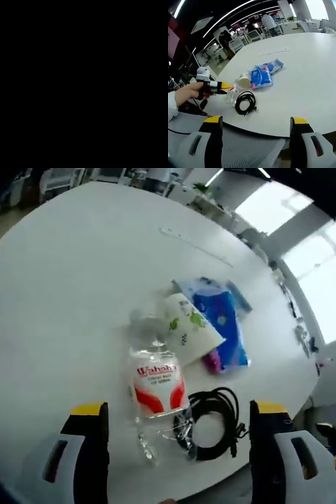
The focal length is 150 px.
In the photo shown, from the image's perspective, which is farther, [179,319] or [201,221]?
[201,221]

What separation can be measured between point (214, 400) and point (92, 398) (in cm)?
16.5

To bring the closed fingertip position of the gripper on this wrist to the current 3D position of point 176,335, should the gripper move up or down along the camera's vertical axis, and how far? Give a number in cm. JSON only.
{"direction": "up", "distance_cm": 5.5}

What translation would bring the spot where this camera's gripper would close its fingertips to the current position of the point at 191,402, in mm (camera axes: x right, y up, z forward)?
(28, -33, 59)

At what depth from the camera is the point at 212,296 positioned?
24.4 cm

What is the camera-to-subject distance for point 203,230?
1.729ft

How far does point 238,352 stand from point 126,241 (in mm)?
310

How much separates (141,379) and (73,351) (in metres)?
0.092

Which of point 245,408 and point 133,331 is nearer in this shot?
point 133,331

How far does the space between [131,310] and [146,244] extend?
7.35 inches

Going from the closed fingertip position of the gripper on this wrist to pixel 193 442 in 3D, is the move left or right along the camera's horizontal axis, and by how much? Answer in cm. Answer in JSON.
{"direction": "right", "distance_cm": 2.9}

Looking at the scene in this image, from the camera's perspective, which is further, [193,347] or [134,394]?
[193,347]

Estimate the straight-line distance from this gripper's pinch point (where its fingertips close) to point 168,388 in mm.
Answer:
9

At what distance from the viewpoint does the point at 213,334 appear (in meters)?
0.163

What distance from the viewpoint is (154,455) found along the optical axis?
13.4cm

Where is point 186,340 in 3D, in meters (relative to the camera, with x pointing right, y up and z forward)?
(0.020, -0.005, 0.159)

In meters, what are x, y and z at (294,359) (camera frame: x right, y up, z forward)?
(0.565, -0.101, 0.481)

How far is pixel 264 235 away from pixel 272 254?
36.0cm

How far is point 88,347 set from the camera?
156 millimetres

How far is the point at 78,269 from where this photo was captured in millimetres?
185

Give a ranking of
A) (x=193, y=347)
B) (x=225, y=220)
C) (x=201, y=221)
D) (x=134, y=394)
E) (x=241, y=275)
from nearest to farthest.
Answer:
(x=134, y=394)
(x=193, y=347)
(x=241, y=275)
(x=201, y=221)
(x=225, y=220)

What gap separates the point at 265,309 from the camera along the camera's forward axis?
1.556 ft

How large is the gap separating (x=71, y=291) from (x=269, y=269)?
56.06 inches

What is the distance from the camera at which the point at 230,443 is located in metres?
0.171

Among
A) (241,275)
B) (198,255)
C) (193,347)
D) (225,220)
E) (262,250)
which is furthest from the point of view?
(225,220)

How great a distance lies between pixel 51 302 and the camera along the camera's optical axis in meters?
0.149

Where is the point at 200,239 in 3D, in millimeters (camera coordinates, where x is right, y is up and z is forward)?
(114, 354, 448)
